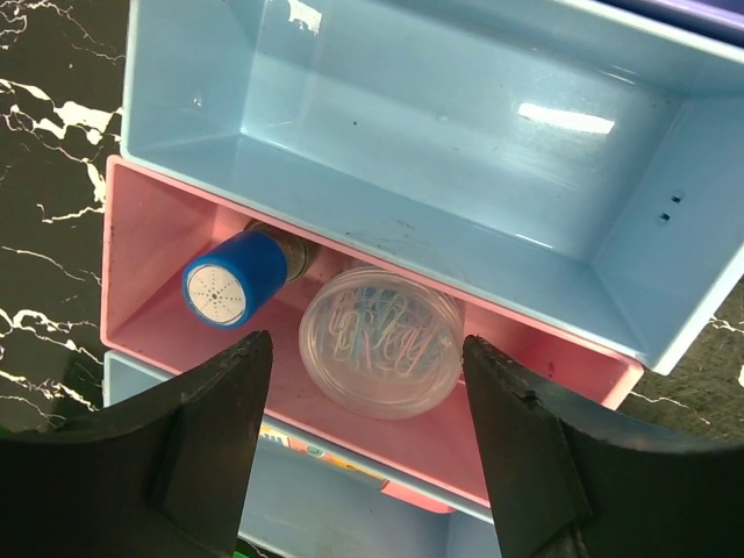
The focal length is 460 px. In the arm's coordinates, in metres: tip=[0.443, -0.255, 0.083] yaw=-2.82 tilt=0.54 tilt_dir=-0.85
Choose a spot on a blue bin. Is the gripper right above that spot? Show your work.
Blue bin: pixel (536, 154)
Where the gripper would land: (379, 320)
Error right in the image ≈ 0.052 m
Error up in the image ≈ 0.057 m
Image right, in the arm's axes = (cos(yaw), sin(yaw)) = (cos(-2.82), sin(-2.82)) = (-0.949, -0.316)
Image up, in the arm's axes = (-sin(yaw), cos(yaw)) = (0.316, -0.949)
Move = error right × image right + error up × image up = 0.052 × (-0.949, -0.316) + 0.057 × (0.316, -0.949) = (-0.031, -0.071) m
Goal = tip + move = (0.443, -0.255) + (-0.031, -0.071) = (0.412, -0.326) m
Length of the move = √((-0.031)² + (-0.071)²) = 0.077 m
Lined up (within 0.02 m)? 0.077 ≥ 0.02, so no
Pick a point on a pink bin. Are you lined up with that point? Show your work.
Pink bin: pixel (164, 221)
Where the gripper would land: (379, 320)
Error right in the image ≈ -0.086 m
Error up in the image ≈ 0.031 m
Image right, in the arm's axes = (cos(yaw), sin(yaw)) = (cos(-2.82), sin(-2.82)) = (-0.949, -0.316)
Image up, in the arm's axes = (-sin(yaw), cos(yaw)) = (0.316, -0.949)
Move = error right × image right + error up × image up = -0.086 × (-0.949, -0.316) + 0.031 × (0.316, -0.949) = (0.091, -0.002) m
Goal = tip + move = (0.443, -0.255) + (0.091, -0.002) = (0.534, -0.257) m
Length of the move = √(0.091² + (-0.002)²) = 0.091 m
Lined up (within 0.02 m)? 0.091 ≥ 0.02, so no
